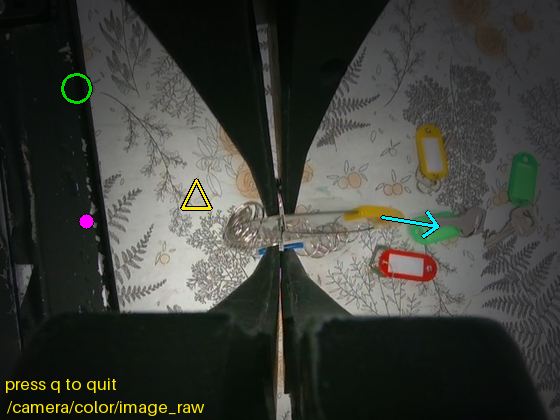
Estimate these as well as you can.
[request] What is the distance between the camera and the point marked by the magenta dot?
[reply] roughly 254 millimeters
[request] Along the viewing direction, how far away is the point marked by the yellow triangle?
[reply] roughly 264 millimeters
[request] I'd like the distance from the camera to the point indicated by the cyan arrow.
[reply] roughly 271 millimeters
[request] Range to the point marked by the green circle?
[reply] roughly 263 millimeters
